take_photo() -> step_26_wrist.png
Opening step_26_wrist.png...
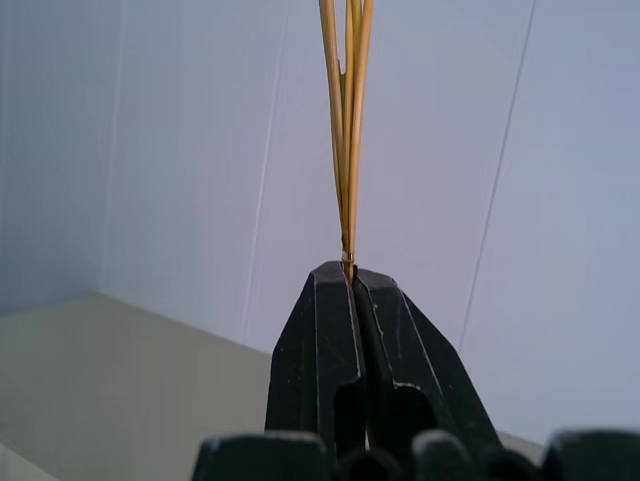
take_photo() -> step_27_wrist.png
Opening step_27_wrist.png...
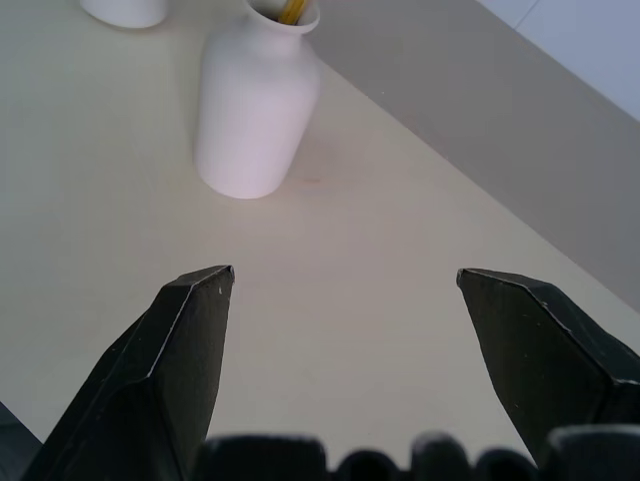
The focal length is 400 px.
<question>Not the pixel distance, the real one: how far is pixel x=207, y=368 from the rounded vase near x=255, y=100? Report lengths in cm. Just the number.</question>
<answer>19</answer>
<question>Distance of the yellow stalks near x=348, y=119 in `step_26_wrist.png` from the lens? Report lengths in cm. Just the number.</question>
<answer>9</answer>
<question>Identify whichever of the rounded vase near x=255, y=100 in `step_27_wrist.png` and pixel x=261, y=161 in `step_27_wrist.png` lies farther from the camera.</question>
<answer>pixel x=261, y=161 in `step_27_wrist.png`</answer>
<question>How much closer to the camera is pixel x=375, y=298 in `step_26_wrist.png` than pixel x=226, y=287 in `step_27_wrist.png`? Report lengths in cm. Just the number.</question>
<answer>2</answer>
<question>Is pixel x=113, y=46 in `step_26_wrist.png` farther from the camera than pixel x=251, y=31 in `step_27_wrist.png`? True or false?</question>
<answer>true</answer>
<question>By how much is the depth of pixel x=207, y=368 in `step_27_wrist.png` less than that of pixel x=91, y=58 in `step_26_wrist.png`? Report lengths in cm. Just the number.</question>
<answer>80</answer>
